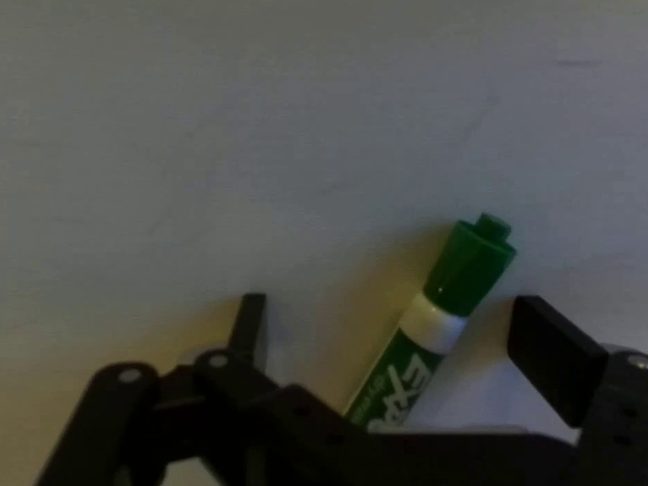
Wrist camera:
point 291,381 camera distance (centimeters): 17
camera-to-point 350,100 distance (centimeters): 14
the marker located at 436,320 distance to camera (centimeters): 15
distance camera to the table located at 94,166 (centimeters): 14
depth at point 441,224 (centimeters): 15
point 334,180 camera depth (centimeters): 15
